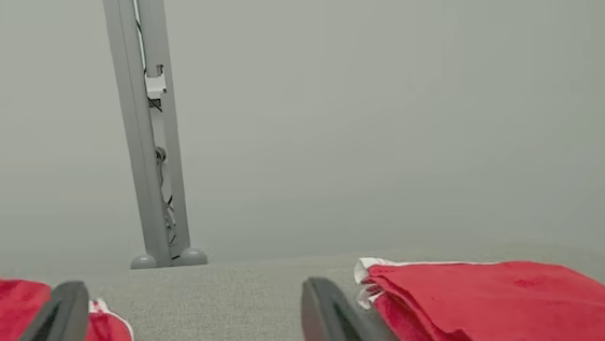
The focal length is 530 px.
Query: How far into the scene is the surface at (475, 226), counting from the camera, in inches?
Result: 31.6 in
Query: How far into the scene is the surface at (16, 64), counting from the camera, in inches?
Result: 24.2 in
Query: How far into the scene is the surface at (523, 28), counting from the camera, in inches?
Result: 28.0 in
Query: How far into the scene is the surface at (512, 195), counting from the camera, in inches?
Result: 31.2 in
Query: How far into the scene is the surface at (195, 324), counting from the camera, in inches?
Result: 14.0 in
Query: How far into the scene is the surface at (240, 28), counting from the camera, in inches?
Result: 25.9 in
